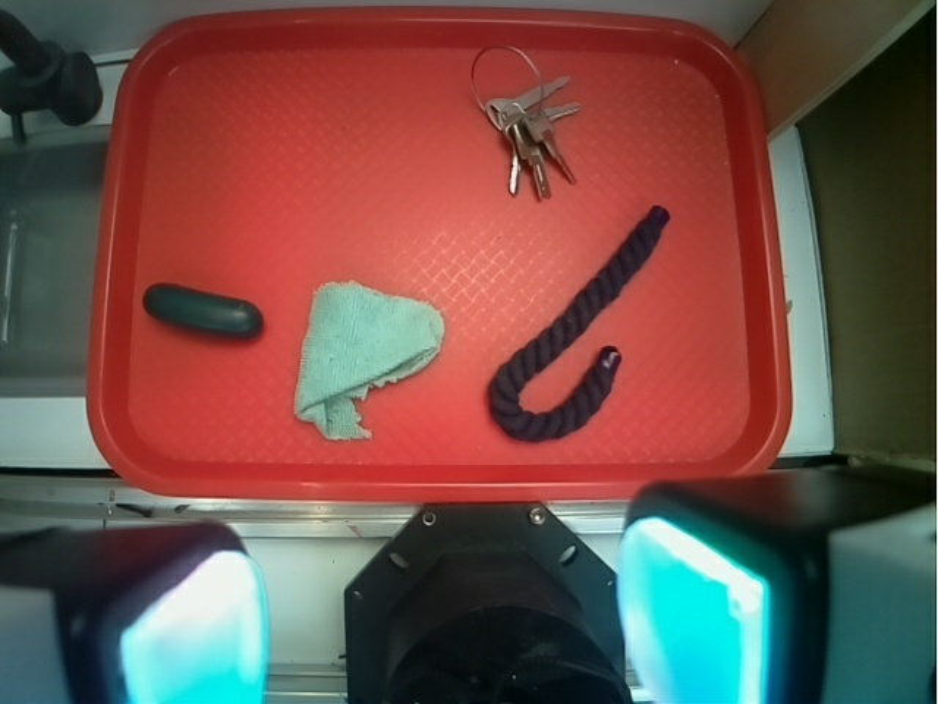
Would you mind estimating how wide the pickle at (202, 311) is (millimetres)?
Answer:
22 mm
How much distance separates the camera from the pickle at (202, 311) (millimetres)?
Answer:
274 mm
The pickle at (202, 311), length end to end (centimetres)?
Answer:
7.3 cm
